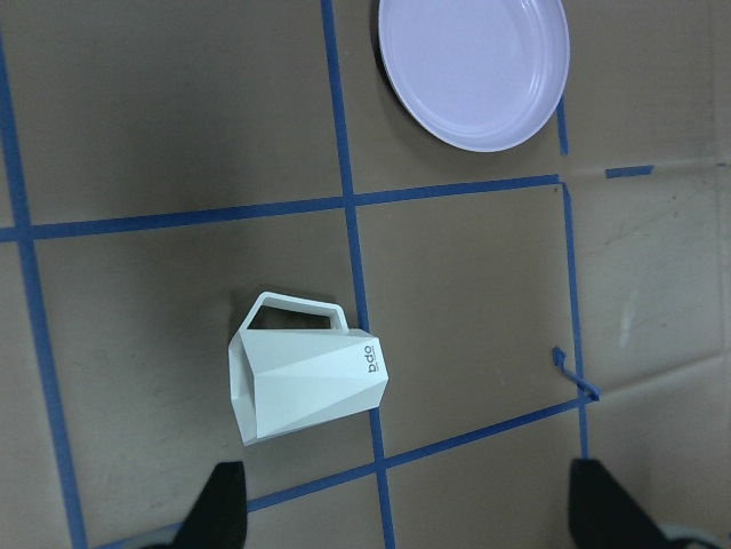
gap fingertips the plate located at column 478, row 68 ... 42 cm
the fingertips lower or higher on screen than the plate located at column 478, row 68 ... lower
